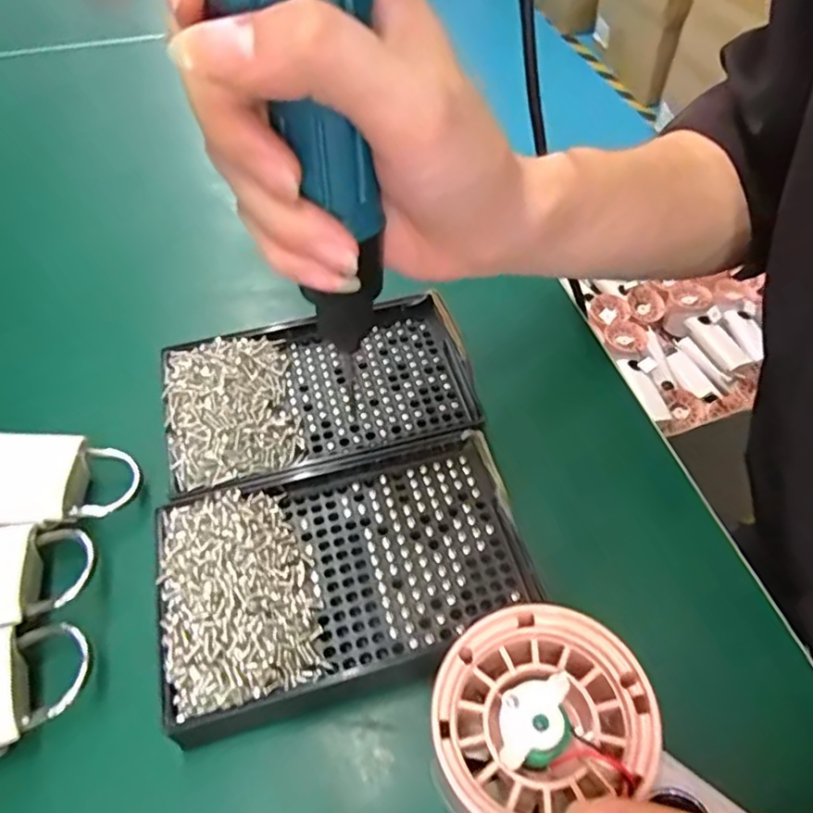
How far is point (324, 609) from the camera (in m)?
0.237
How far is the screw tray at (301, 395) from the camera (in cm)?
29.8
